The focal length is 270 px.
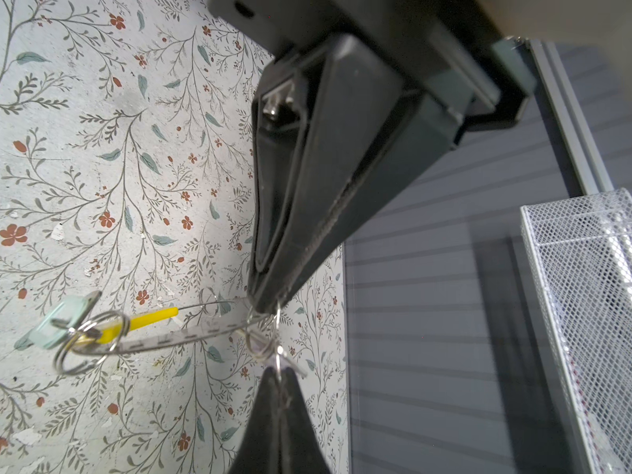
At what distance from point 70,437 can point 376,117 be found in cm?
33.3

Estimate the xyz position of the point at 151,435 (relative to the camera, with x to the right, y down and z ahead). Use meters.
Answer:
(-0.175, 0.198, 0.265)

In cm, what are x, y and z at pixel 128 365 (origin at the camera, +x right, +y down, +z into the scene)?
(-19.7, 12.6, 25.6)

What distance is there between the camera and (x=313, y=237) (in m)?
0.084

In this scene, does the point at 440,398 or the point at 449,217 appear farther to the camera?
the point at 449,217

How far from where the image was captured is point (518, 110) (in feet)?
0.319

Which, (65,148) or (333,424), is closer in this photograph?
(65,148)

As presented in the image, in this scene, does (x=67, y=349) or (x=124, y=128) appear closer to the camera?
(x=67, y=349)

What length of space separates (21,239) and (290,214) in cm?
27.7

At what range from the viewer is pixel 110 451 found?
0.233m

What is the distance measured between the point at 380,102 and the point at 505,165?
0.660 meters

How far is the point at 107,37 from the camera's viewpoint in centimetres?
29.0

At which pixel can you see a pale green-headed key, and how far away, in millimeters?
(56,324), 207 millimeters

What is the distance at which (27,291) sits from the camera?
19.9 centimetres

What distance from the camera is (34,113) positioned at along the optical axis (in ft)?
0.721

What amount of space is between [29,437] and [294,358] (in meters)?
0.349

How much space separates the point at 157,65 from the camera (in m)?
0.343

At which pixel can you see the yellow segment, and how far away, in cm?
(153, 318), 27.7 cm

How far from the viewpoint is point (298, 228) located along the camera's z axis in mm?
80
